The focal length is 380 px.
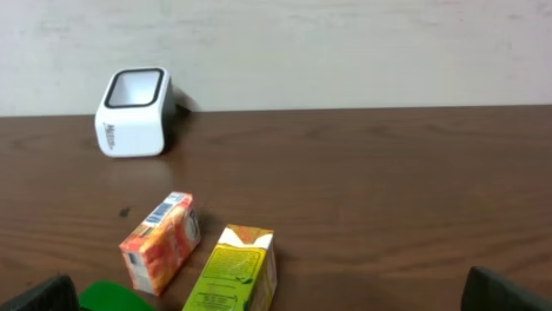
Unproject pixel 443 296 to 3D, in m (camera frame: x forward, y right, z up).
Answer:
(0.289, 0.127, -0.107)

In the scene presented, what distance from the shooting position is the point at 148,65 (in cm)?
59.7

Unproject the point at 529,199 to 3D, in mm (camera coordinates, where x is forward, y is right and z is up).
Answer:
(388, 254, -45)

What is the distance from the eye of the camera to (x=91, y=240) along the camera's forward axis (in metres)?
0.361

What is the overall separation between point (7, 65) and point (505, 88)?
78.6 cm

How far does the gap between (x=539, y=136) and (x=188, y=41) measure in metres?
0.501

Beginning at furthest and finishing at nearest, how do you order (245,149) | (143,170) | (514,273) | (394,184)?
(245,149)
(143,170)
(394,184)
(514,273)

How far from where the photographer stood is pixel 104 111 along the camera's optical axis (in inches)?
18.90

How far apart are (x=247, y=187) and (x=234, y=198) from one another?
0.022 m

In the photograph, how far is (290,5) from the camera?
1.772ft

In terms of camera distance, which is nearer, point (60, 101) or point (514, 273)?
point (514, 273)

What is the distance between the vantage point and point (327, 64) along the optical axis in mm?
579

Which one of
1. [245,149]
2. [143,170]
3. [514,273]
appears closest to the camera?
[514,273]

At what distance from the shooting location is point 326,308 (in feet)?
0.933

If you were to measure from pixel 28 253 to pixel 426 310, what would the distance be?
351 mm

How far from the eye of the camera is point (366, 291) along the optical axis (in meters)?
0.296

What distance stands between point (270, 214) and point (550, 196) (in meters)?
0.285

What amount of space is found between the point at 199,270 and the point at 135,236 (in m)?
0.066

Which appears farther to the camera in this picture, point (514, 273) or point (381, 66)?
point (381, 66)

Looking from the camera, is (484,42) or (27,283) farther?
(484,42)

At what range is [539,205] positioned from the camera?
38.0 centimetres

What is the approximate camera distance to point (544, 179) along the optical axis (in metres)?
0.419

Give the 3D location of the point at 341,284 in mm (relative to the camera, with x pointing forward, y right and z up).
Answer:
(303, 52, -103)
